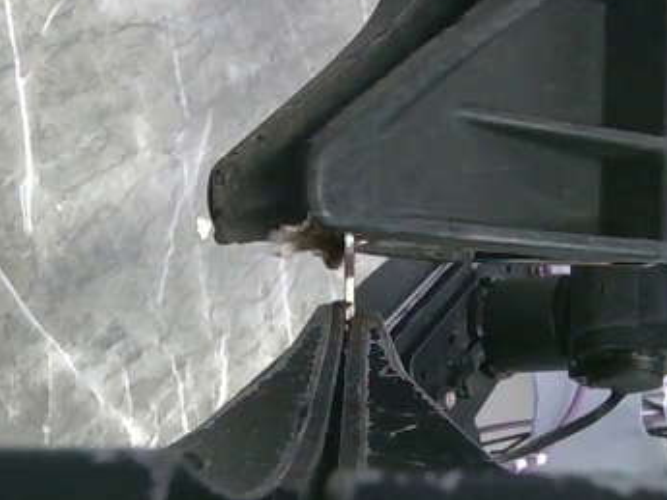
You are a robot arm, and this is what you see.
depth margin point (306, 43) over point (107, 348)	11.8 cm.
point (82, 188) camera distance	29.5 cm.
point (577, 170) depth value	14.4 cm.
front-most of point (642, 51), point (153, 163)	Point (642, 51).
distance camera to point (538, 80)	14.0 cm.
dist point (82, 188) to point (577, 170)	20.8 cm.
